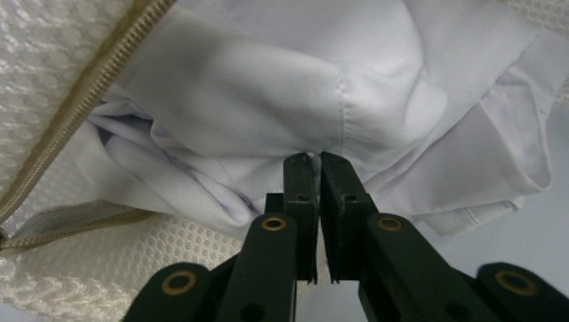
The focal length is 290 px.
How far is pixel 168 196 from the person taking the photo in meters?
0.098

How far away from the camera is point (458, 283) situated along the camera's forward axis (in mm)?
43

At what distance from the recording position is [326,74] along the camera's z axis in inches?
2.98

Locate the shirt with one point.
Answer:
[269,99]
